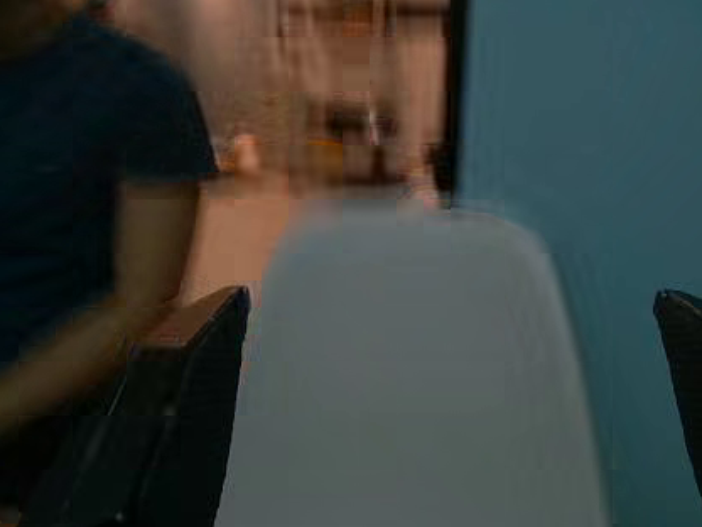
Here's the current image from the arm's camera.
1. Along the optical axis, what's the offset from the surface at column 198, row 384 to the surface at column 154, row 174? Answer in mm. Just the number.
773
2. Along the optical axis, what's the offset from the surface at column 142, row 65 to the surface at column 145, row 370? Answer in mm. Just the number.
-776
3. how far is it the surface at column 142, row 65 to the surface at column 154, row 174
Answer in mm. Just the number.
139
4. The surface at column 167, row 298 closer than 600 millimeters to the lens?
no
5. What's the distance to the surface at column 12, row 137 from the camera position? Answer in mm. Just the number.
860
